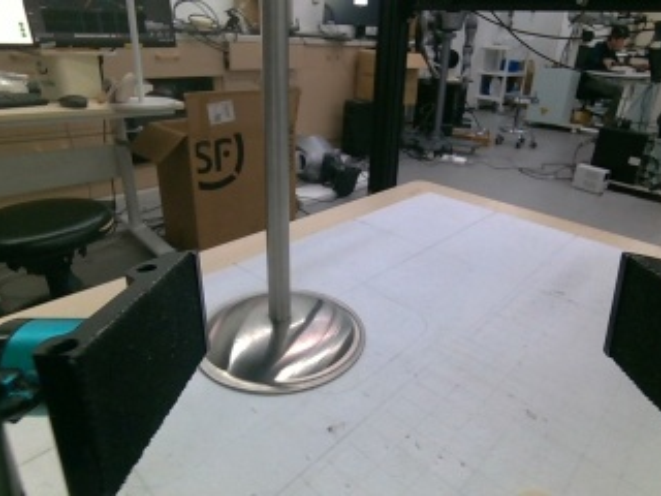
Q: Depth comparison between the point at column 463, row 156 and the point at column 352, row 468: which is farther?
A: The point at column 463, row 156.
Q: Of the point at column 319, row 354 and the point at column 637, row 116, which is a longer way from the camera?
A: The point at column 637, row 116.
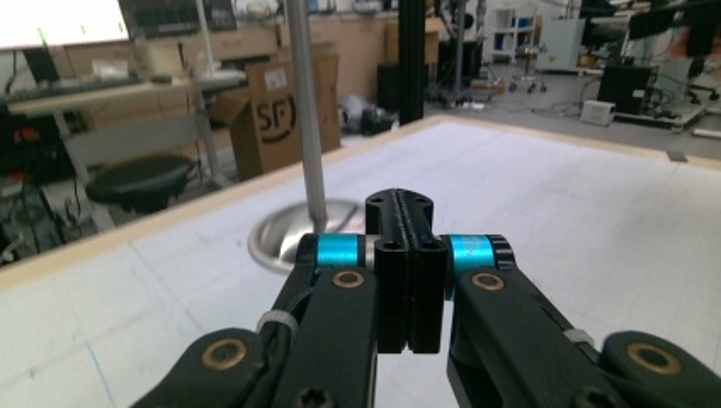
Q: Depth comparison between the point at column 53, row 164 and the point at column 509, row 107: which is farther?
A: The point at column 509, row 107.
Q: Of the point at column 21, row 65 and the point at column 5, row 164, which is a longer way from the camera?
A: The point at column 5, row 164.
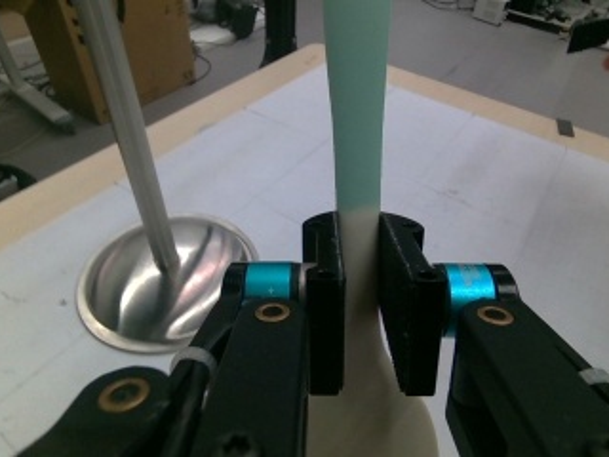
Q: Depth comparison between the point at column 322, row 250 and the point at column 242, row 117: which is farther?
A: The point at column 242, row 117.
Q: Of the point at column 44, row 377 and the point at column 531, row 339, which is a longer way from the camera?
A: The point at column 44, row 377.
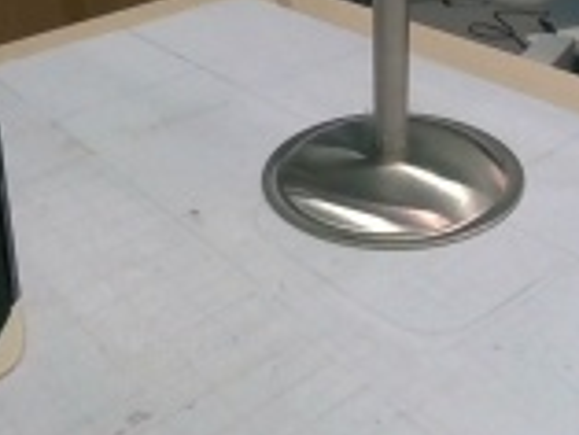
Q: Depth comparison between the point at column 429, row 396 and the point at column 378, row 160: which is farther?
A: The point at column 378, row 160.
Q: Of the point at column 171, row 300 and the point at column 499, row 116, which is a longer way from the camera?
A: The point at column 499, row 116.
